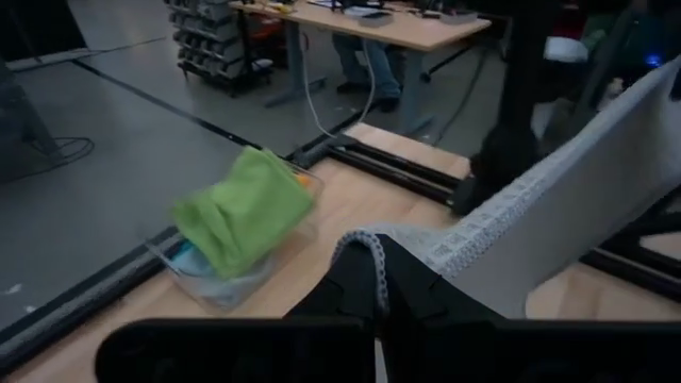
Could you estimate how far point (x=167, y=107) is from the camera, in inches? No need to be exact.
It's about 119 in away.
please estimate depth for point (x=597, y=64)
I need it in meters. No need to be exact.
About 1.92 m from the camera.
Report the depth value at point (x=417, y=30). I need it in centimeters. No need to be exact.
Depth: 197 cm.
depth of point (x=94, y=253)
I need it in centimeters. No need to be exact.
The camera is 173 cm from point (x=94, y=253).
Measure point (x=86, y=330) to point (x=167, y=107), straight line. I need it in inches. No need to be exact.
117 in or so.
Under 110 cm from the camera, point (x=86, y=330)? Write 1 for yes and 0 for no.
1
